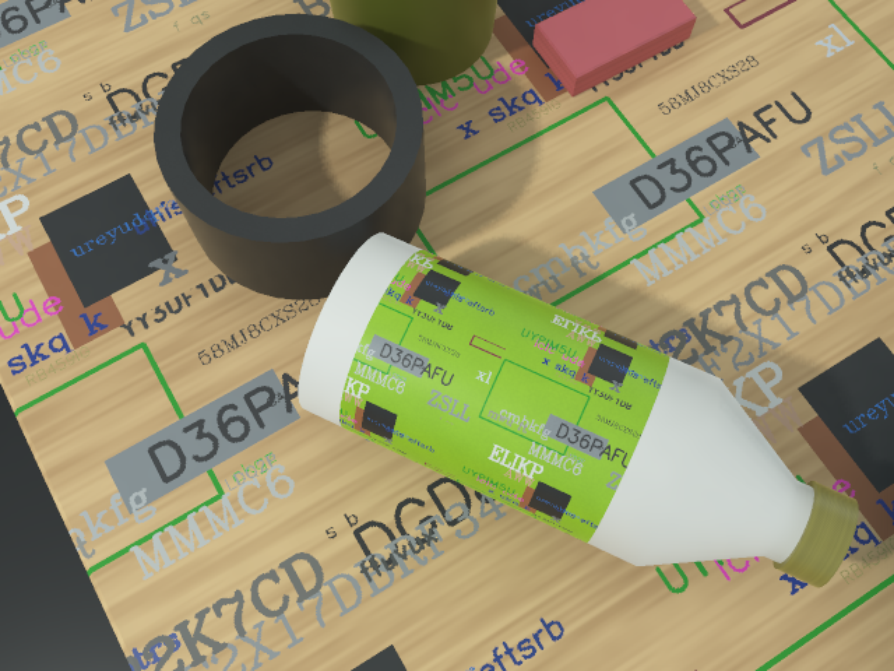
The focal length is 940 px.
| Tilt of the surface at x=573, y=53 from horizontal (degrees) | 0 degrees |
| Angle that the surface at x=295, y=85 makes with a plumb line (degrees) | 0 degrees |
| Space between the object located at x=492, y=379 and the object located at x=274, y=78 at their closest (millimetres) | 6 millimeters |
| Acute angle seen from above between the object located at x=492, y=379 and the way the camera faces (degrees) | 64 degrees |
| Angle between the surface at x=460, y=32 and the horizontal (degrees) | 87 degrees |
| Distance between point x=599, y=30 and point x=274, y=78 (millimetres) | 134 millimeters |
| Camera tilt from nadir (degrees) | 21 degrees |
